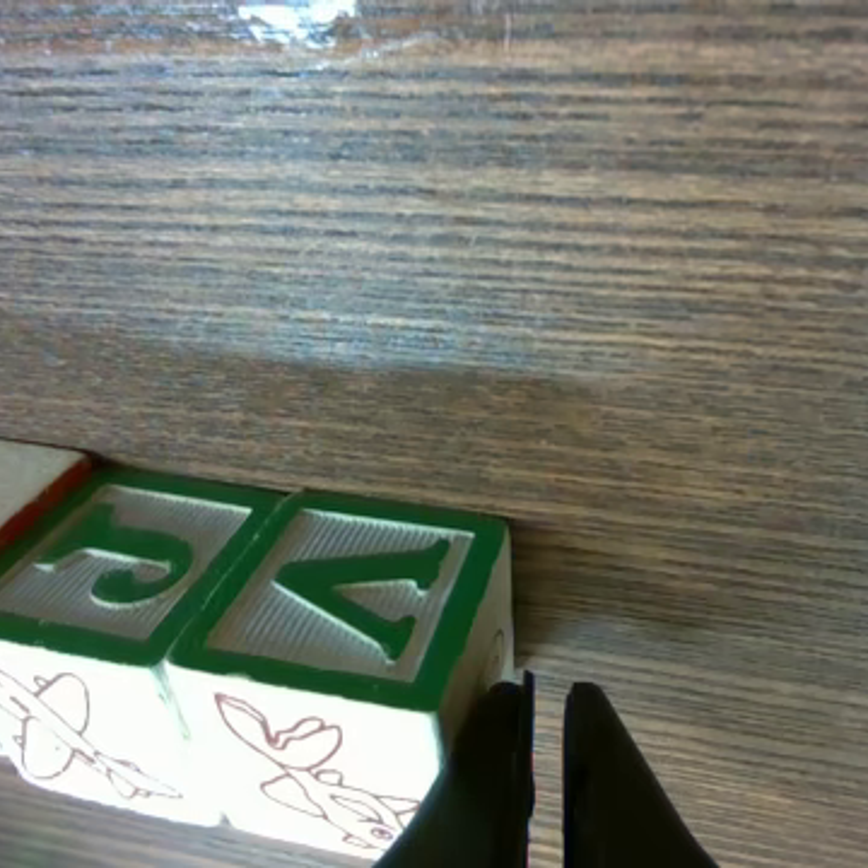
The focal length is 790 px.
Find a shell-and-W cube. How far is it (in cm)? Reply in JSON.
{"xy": [343, 649], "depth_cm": 8.1}
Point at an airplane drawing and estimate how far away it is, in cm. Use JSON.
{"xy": [49, 710], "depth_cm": 8.7}
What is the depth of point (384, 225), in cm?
7.9
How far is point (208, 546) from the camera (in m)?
0.094
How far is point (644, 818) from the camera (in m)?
0.062
